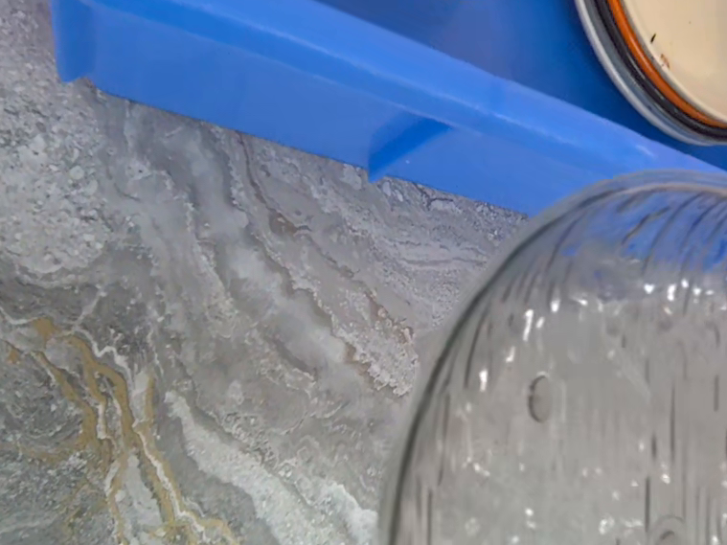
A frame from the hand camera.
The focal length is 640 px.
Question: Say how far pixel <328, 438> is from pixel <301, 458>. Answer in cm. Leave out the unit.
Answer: 1.1

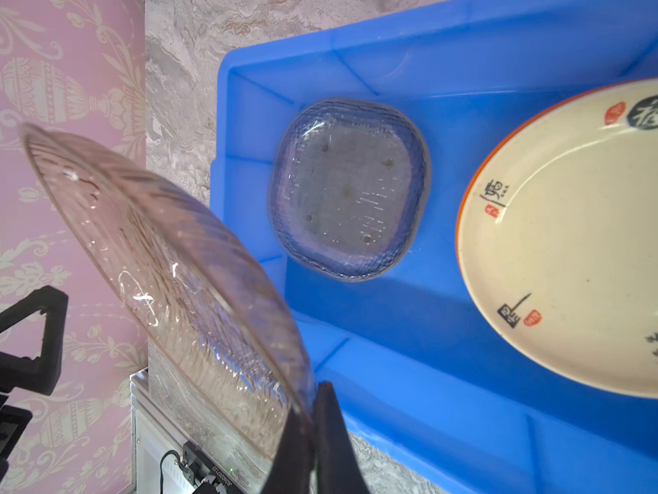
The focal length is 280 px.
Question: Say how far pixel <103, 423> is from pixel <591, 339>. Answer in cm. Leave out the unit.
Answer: 80.7

